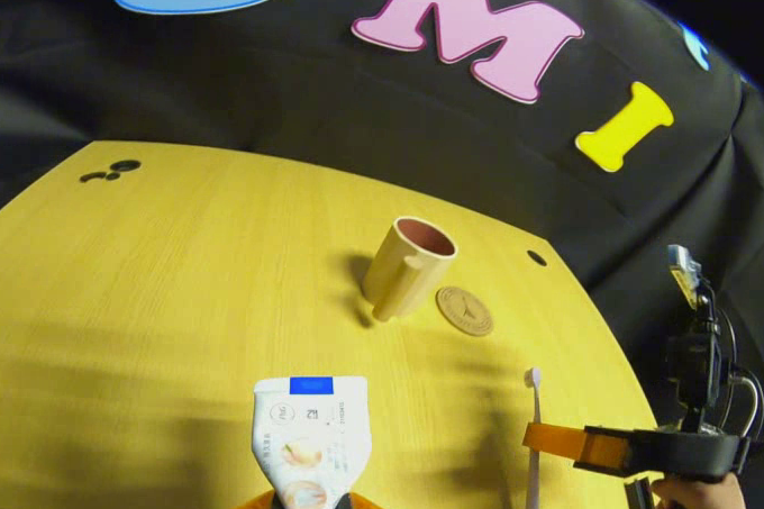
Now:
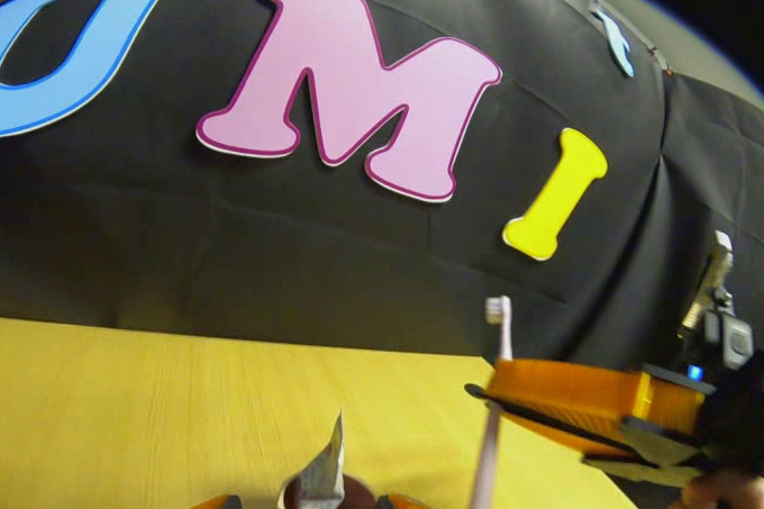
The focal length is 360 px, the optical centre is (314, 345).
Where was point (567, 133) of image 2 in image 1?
[638, 85]
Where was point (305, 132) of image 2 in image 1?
[429, 39]
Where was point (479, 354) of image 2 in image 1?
[543, 236]
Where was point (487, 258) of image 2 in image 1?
[560, 155]
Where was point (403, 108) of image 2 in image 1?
[503, 38]
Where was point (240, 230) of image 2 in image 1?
[372, 93]
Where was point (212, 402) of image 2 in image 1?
[332, 207]
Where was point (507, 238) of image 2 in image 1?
[579, 144]
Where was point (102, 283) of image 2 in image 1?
[251, 117]
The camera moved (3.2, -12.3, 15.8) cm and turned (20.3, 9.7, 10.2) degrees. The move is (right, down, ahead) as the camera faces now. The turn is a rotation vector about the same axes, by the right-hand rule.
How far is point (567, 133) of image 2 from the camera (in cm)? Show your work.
In image 1: (638, 85)
Lens distortion: too large to triangulate
Estimated depth ≈ 39.5 cm
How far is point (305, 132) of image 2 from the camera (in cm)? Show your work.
In image 1: (429, 39)
Lens distortion: too large to triangulate
Estimated depth ≈ 35.5 cm
